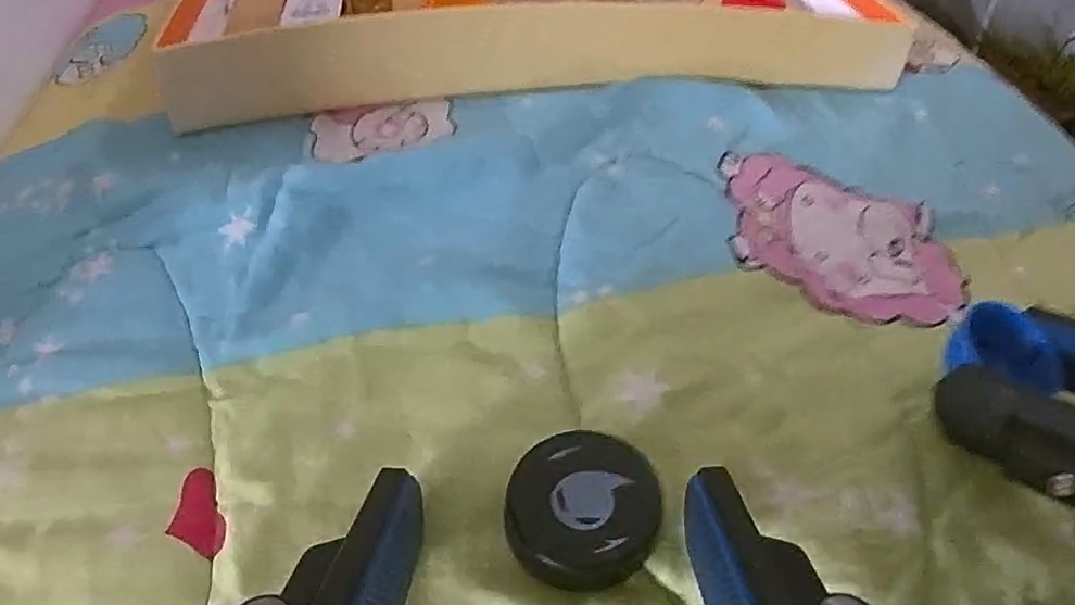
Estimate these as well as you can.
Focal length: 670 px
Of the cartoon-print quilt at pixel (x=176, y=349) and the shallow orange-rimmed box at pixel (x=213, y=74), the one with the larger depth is the shallow orange-rimmed box.
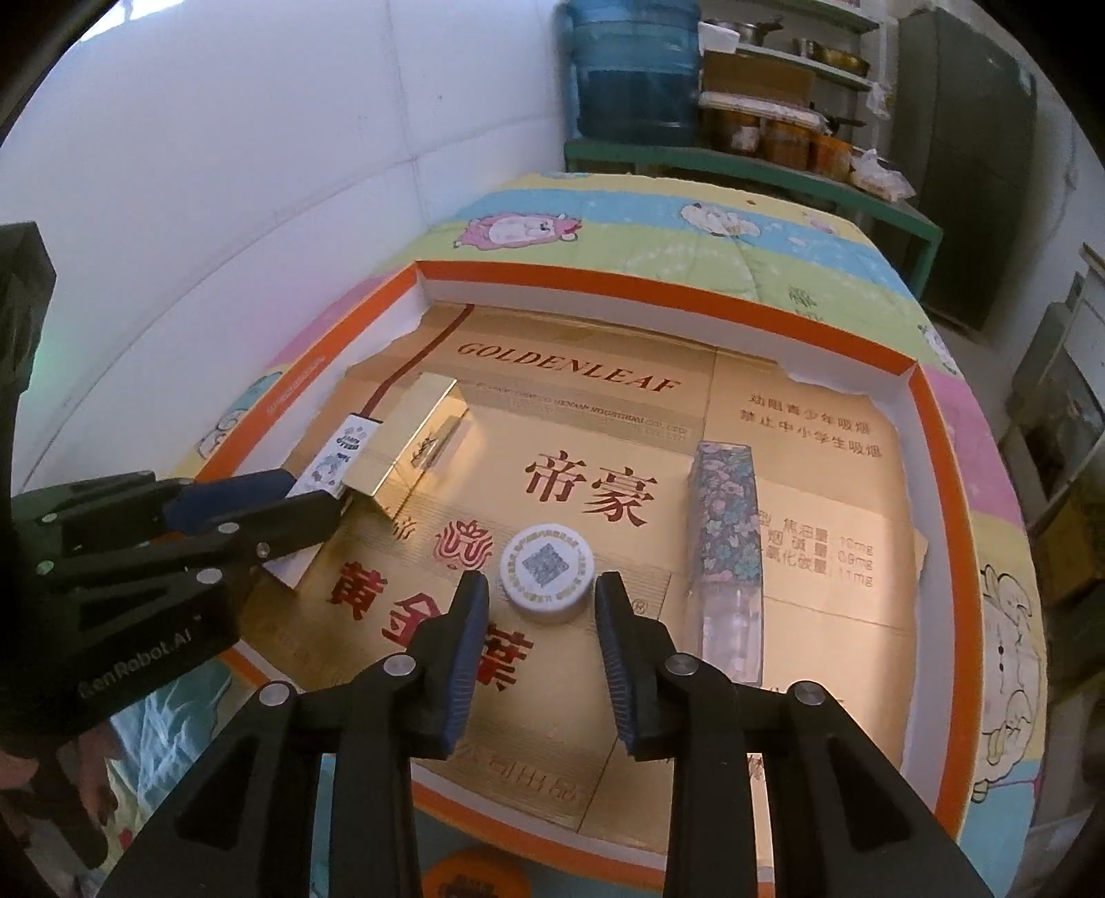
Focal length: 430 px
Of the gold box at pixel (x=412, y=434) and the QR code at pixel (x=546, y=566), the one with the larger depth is the gold box.
